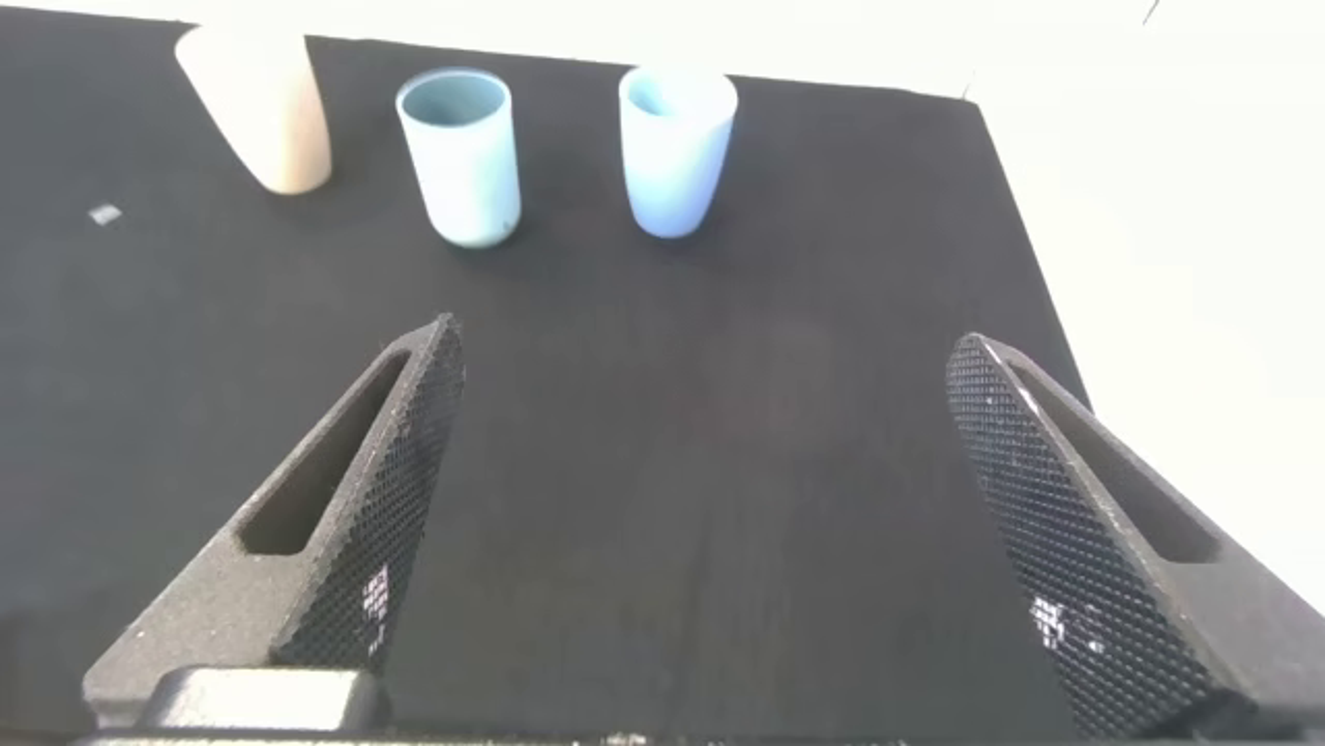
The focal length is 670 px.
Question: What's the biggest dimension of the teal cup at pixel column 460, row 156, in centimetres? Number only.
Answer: 11.7

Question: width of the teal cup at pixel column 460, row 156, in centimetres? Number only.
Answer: 6.8

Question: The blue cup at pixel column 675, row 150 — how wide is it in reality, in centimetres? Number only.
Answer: 7.1

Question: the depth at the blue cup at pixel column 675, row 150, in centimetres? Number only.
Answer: 43.7

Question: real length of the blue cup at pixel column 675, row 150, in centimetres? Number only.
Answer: 11.8

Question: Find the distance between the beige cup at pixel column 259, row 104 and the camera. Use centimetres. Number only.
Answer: 44.9

